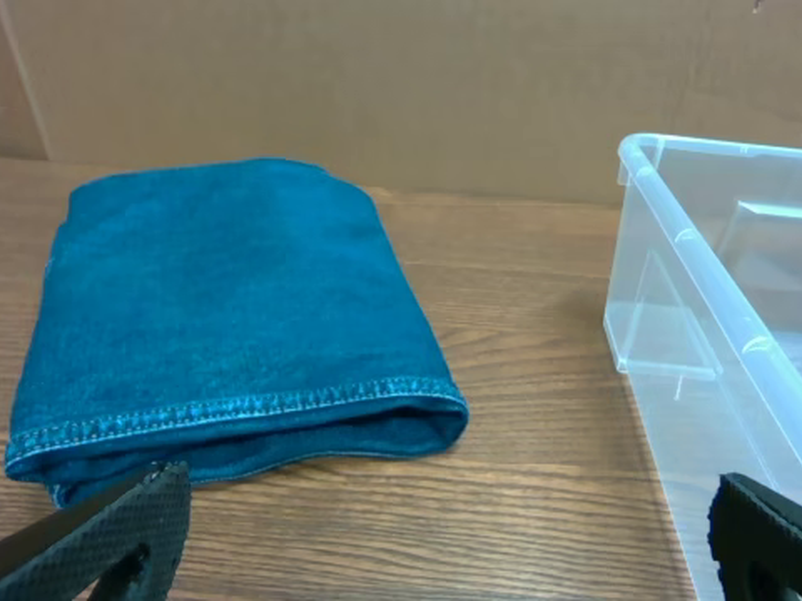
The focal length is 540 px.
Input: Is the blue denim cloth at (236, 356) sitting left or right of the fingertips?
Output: Left, no doubt.
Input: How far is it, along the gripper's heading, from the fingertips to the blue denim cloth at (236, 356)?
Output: 16.4 cm ahead.
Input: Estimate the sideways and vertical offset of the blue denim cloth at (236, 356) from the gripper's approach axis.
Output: Go 10.7 cm left and 7.3 cm down.
